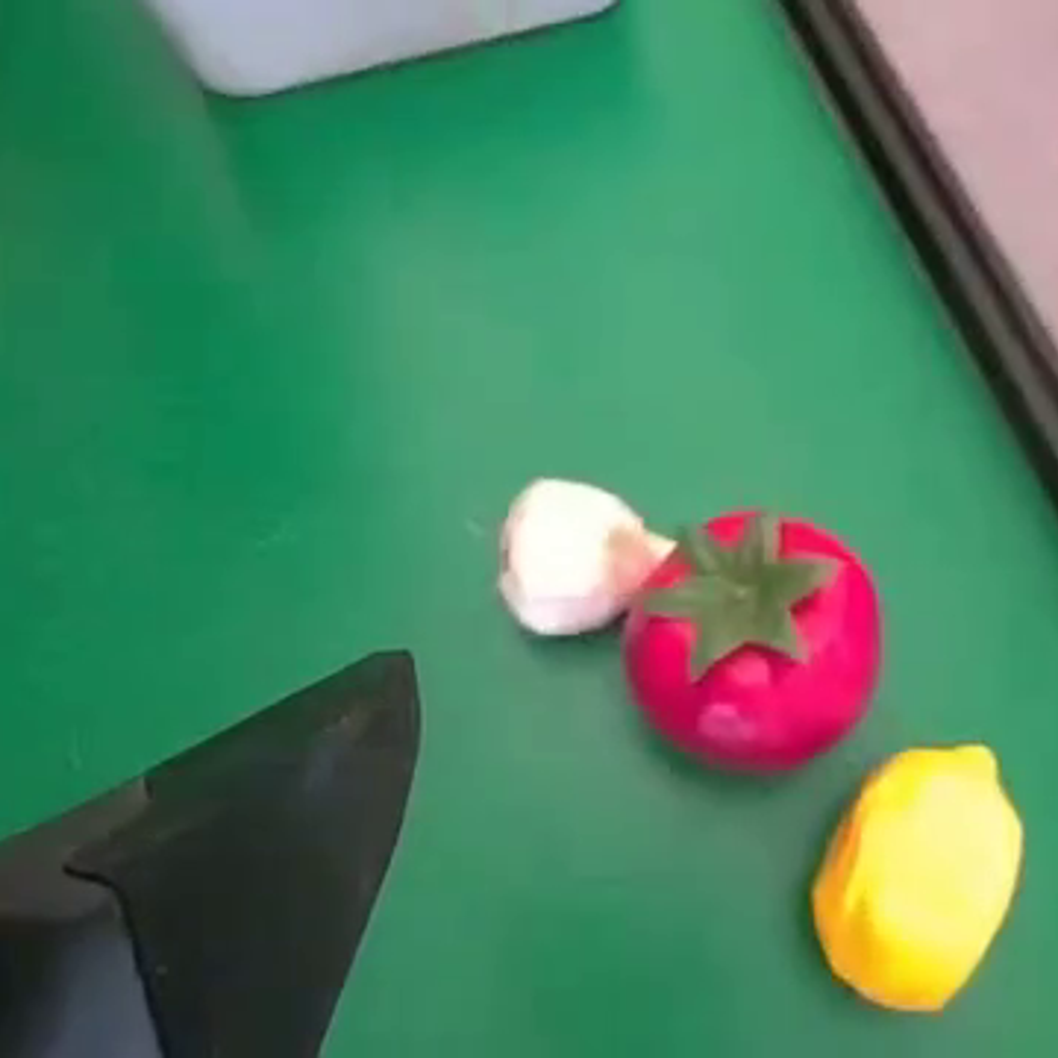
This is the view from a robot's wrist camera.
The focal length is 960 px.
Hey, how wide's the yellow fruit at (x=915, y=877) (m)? Approximately 0.047 metres
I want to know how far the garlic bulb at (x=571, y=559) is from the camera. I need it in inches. Approximately 10.4 inches
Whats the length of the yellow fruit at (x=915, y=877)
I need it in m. Approximately 0.070 metres
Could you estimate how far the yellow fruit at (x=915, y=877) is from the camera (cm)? Approximately 23.2 centimetres
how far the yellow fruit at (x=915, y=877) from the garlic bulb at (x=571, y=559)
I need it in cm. Approximately 12.0 centimetres
